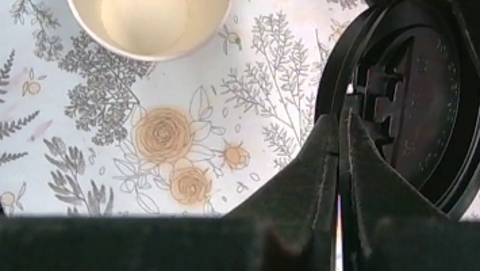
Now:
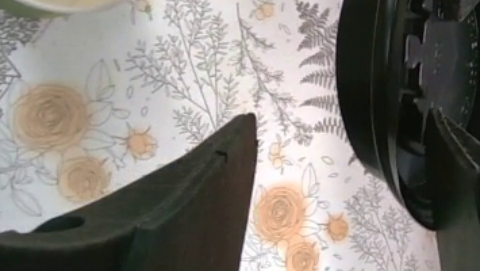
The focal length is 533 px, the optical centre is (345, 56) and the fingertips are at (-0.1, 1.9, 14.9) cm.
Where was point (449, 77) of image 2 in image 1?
[426, 119]
